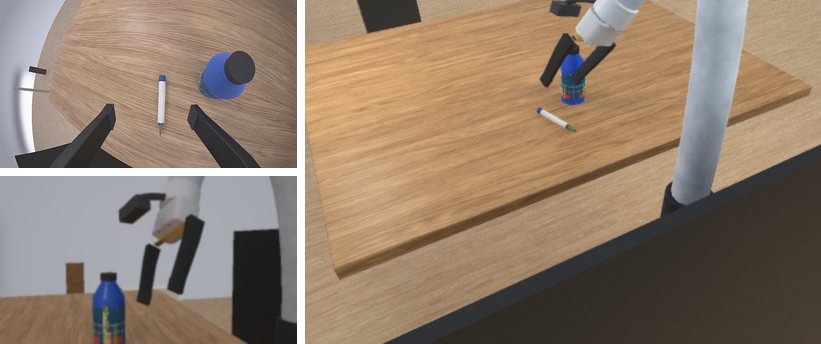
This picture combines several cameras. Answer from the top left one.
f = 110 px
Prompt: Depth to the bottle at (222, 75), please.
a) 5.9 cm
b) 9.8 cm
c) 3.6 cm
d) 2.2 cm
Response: b

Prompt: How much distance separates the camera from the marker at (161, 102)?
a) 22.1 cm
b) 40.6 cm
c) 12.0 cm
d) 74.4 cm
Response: a

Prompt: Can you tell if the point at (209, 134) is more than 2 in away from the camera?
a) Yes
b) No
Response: a

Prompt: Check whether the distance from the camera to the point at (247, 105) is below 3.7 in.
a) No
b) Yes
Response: a

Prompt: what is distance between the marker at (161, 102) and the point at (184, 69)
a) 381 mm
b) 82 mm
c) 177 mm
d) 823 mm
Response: b

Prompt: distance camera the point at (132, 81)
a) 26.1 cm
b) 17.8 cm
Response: a

